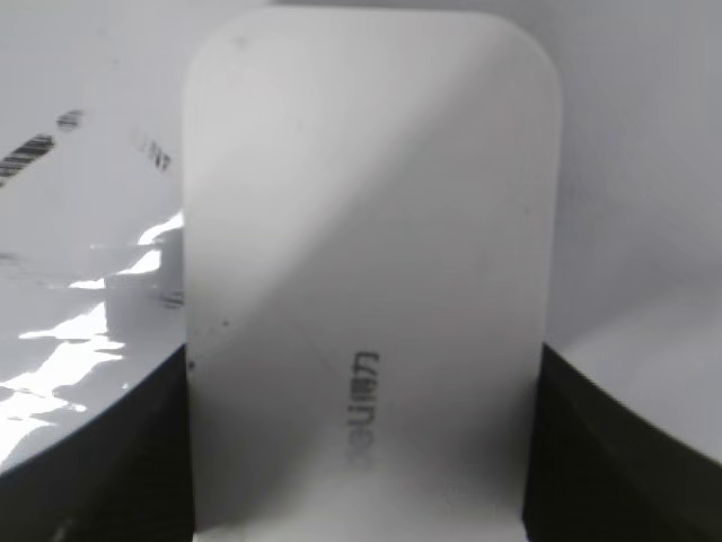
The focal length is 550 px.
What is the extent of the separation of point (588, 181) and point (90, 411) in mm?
132

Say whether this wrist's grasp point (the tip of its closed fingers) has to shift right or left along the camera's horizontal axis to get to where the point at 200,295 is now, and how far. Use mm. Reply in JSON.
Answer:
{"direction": "left", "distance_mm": 25}

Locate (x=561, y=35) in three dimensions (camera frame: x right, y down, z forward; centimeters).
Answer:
(4.5, -4.9, 12.7)

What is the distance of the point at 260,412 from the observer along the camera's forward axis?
0.092m

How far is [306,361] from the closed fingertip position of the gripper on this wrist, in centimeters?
3.2

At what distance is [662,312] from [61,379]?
150mm

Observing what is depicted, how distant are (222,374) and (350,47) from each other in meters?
0.056

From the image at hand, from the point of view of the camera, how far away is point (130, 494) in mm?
71

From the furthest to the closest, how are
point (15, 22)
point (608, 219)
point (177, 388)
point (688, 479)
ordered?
point (608, 219) > point (15, 22) > point (177, 388) > point (688, 479)

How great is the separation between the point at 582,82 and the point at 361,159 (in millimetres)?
73

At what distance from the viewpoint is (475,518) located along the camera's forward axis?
0.319 feet

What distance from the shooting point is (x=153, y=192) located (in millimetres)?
125

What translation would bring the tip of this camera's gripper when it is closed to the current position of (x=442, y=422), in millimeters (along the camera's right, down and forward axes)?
(14, 4, -28)

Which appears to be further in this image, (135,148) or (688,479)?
(135,148)

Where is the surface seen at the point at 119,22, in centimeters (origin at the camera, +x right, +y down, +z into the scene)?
(-5.1, -4.8, 11.7)

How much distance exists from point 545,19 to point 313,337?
0.090 metres

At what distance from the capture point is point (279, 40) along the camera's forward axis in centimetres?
8.2

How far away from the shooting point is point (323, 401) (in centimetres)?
9.2

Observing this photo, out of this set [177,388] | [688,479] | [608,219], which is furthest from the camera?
[608,219]

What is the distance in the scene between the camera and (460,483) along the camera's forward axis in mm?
96

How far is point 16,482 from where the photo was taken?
0.220 ft

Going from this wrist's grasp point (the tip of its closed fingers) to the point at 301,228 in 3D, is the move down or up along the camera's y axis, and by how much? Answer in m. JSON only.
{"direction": "up", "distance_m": 0.029}

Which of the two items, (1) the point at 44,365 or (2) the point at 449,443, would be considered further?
(1) the point at 44,365

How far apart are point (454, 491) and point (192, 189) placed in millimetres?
67

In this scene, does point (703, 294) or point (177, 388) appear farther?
point (703, 294)

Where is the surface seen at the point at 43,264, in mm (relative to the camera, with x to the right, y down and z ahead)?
(-72, 3, 126)

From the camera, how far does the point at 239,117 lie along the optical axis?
8.4 centimetres
